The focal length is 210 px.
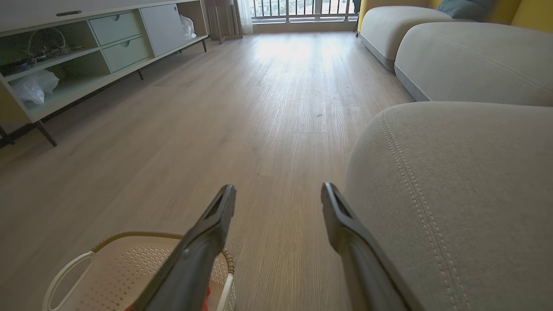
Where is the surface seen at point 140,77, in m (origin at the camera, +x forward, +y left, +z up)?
(1.746, 1.120, 0.649)

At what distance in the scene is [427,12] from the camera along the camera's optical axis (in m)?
1.352

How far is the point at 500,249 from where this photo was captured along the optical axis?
0.536 ft

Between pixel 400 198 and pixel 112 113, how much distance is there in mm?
1536

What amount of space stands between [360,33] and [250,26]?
1.625m

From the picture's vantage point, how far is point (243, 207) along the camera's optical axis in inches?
25.67

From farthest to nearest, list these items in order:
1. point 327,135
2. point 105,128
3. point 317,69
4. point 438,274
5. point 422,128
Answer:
1. point 317,69
2. point 105,128
3. point 327,135
4. point 422,128
5. point 438,274

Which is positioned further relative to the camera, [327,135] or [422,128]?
[327,135]

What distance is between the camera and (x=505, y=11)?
3.415ft

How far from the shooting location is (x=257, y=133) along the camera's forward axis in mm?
985

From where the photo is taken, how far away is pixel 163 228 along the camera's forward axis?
1.995 feet

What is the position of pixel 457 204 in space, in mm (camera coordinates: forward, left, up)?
(206, -180, -49)

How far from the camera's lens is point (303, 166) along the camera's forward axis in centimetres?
78.9

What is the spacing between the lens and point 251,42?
2.602 meters

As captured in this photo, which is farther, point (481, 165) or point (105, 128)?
point (105, 128)

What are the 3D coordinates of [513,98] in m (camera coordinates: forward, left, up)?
(0.519, -0.612, 0.147)

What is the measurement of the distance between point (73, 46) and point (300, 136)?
4.459ft

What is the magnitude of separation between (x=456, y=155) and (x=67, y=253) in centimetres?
88.9

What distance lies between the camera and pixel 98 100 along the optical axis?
1441 millimetres

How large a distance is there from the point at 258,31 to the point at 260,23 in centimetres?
10.6

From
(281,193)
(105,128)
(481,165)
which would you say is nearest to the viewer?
(481,165)

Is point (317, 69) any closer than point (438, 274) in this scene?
No

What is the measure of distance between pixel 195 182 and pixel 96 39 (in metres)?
1.099
